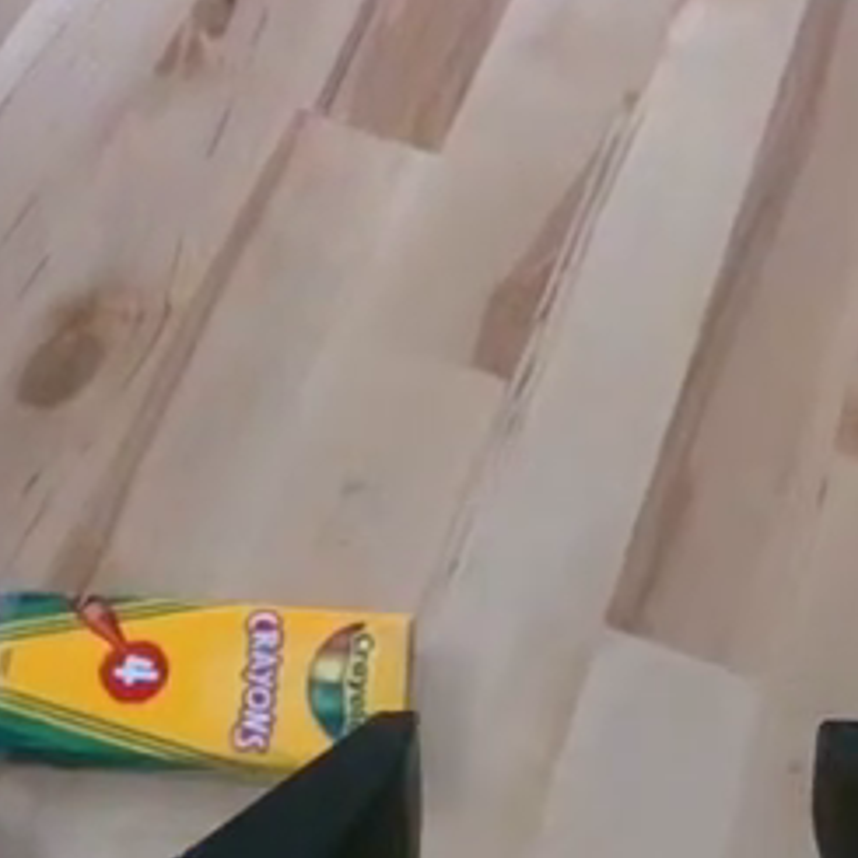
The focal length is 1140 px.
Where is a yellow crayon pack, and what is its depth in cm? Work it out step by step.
Position in the image: (131, 681)
Edges: (184, 764), (193, 603)
Size in pixels = √((193 − 184)² + (764 − 603)²) = 161 px
Real size ≈ 3.8 cm
Depth = focal length × real size ÷ size in pixels = 1140 × 3.8 ÷ 161 = 26.9 cm
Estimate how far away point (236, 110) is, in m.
0.331
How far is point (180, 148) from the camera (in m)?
0.325
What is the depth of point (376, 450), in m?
0.297
